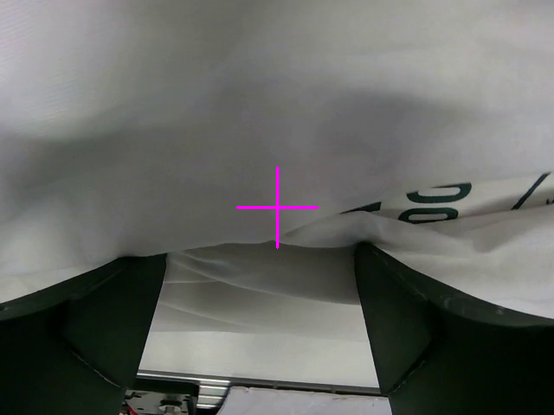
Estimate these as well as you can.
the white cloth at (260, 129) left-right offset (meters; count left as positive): -0.002
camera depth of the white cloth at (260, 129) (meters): 0.103
